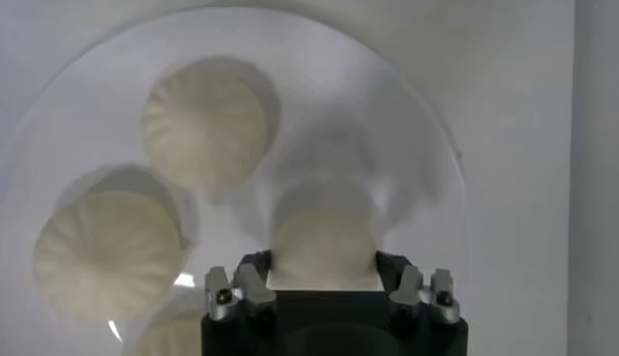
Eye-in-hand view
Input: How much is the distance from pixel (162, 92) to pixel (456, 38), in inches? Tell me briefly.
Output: A string stretched from pixel (162, 92) to pixel (456, 38) would measure 8.9 in.
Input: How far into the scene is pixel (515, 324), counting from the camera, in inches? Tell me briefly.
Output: Pixel (515, 324) has a depth from the camera of 10.6 in.
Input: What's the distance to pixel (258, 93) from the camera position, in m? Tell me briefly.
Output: In this image, the depth of pixel (258, 93) is roughly 0.237 m.
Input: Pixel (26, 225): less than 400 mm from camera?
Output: yep
